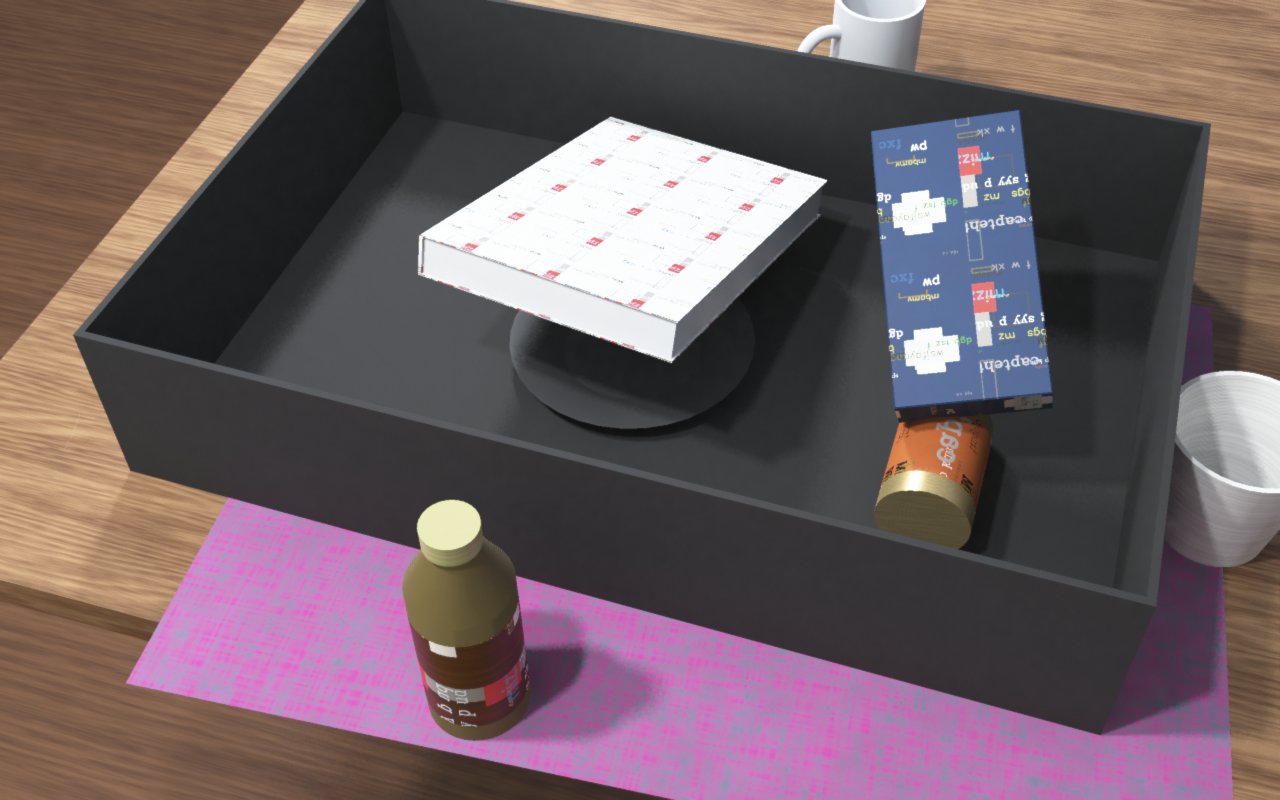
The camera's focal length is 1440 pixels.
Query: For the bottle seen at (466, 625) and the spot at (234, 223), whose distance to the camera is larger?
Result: the spot at (234, 223)
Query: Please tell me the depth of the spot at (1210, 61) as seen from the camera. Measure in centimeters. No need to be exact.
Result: roughly 120 centimetres
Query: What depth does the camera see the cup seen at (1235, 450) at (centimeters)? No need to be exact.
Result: roughly 87 centimetres
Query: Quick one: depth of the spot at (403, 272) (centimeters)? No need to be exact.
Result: roughly 103 centimetres
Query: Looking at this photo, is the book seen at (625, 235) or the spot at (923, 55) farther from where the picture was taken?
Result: the spot at (923, 55)
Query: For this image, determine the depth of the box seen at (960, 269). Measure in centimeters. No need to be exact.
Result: roughly 84 centimetres
